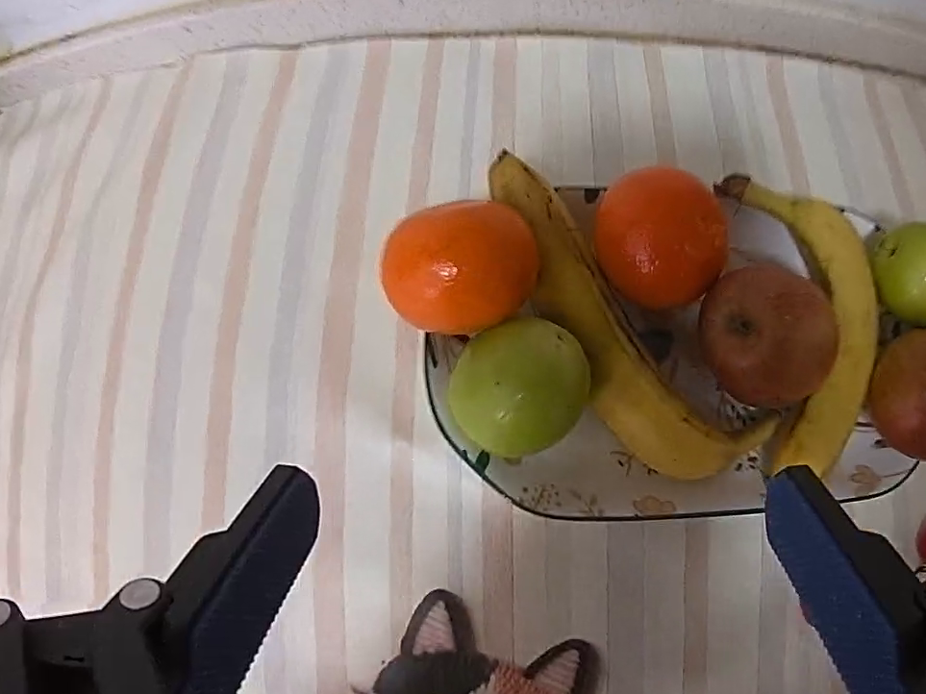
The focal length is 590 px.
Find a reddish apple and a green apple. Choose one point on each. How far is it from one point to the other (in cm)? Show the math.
Reddish apple: at (766, 324), depth ≈ 22.4 cm
Green apple: at (521, 377), depth ≈ 22.0 cm
Difference across the image ≈ 9.9 cm
Depth difference = 22.4 - 22.0 = 0.4 cm
Distance = √(difference across the image² + depth difference²) = √(9.9² + 0.4²) = 9.9 cm
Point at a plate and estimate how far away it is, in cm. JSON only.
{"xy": [585, 476], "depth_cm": 25.9}
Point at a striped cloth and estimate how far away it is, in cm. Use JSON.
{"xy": [162, 315], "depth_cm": 28.5}
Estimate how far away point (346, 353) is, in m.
0.28
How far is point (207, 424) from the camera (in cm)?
26.9
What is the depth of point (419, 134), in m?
0.33
